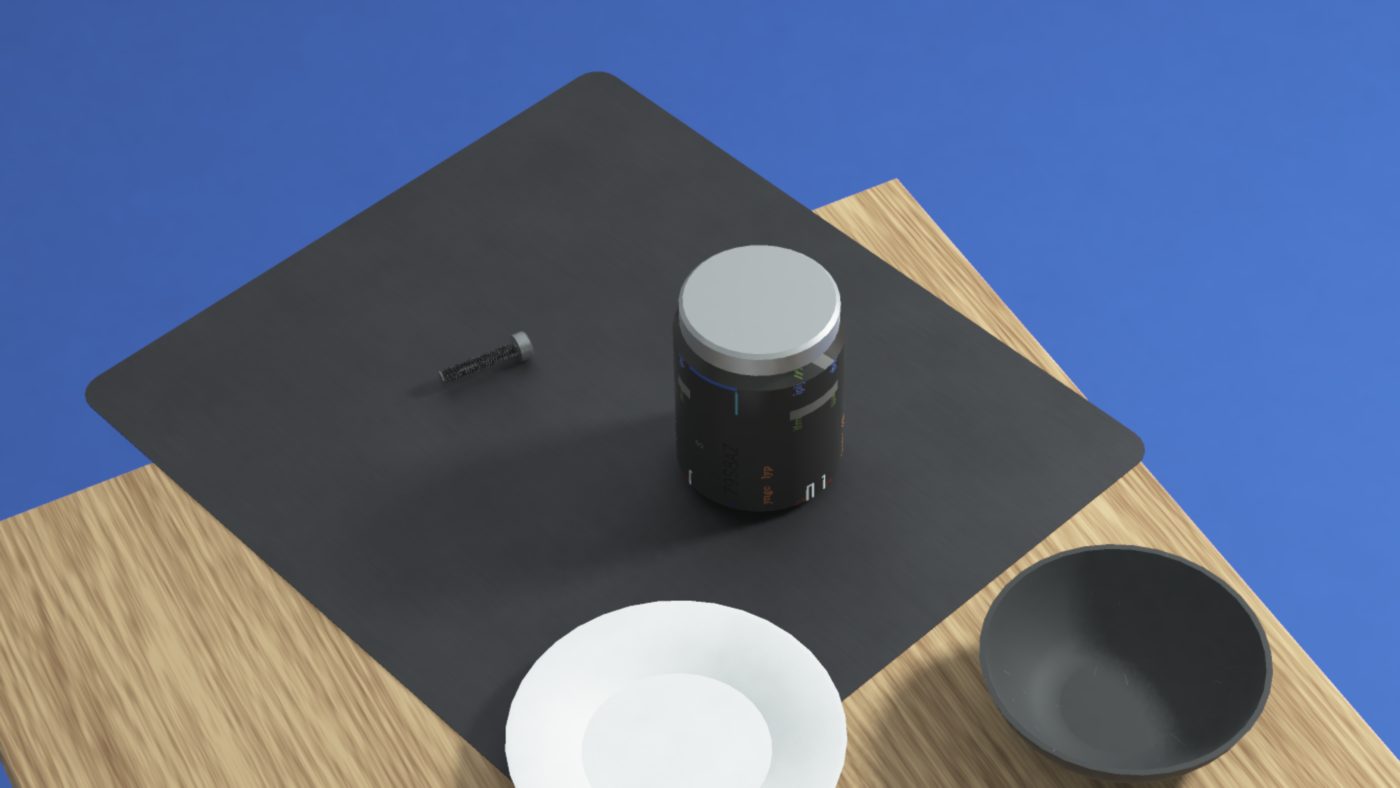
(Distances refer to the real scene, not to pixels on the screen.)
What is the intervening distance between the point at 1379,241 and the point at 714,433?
3.921 feet

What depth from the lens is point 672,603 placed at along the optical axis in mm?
1418

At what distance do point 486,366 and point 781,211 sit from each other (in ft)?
0.659

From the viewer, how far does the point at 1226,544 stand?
225.2 centimetres

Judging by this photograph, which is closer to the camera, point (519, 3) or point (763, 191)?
point (763, 191)

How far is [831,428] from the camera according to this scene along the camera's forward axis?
1454 millimetres

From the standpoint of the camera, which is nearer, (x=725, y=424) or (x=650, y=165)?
(x=725, y=424)

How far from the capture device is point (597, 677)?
139.7cm

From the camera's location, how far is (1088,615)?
1.412 metres

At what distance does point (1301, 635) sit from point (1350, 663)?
42 millimetres

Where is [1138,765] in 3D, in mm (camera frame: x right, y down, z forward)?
(205, 174, 1363)

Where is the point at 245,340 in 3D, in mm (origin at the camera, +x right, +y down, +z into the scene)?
(-244, -29, 1568)

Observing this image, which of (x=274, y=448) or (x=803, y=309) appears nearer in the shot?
(x=803, y=309)

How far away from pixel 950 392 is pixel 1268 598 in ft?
2.493

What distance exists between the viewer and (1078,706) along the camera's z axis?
138.8 centimetres

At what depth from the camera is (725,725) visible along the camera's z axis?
138.3 cm

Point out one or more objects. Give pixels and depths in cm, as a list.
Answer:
- jar [759,378]: 140.7 cm

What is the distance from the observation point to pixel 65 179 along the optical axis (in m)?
2.557
